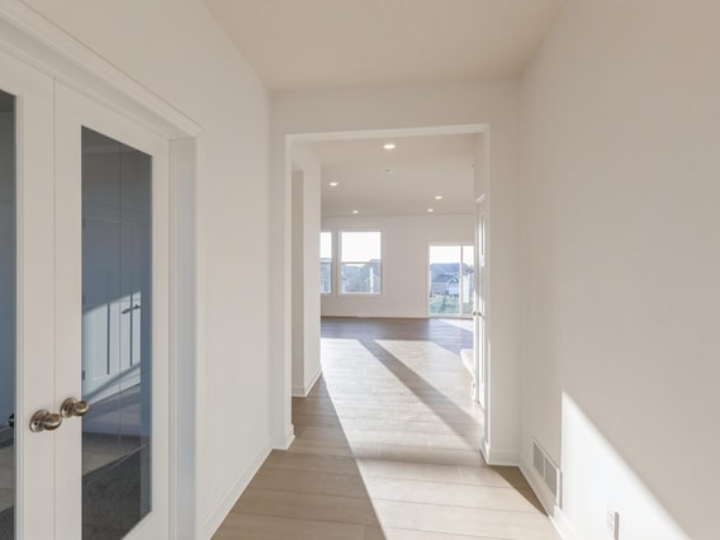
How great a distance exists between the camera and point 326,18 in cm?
213

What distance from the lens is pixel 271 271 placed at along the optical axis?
304 centimetres

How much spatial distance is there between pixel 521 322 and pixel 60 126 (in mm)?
2798

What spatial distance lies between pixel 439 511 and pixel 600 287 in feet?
5.13

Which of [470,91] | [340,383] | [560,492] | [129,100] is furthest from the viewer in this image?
[340,383]

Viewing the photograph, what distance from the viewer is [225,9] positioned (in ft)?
6.66

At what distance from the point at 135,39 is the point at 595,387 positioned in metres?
2.42

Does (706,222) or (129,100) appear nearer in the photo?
(706,222)

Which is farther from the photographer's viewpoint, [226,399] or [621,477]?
[226,399]

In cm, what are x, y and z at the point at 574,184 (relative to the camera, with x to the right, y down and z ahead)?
(110, -44, 199)

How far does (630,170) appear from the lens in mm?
1508

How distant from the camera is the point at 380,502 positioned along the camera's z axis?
2.33 meters

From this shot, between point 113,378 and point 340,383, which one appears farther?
point 340,383

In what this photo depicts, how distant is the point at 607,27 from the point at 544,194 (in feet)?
3.05

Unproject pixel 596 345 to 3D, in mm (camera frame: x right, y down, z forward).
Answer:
(1067, 342, 1768)

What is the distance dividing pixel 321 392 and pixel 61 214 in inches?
139

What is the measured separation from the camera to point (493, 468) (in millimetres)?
2777

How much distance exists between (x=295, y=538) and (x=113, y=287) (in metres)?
1.58

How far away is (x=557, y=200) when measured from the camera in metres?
2.21

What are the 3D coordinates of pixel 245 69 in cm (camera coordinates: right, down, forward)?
(-78, -135, 254)

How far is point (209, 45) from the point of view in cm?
206

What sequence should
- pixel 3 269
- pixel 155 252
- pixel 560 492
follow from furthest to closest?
1. pixel 560 492
2. pixel 155 252
3. pixel 3 269

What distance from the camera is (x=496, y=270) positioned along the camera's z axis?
283cm
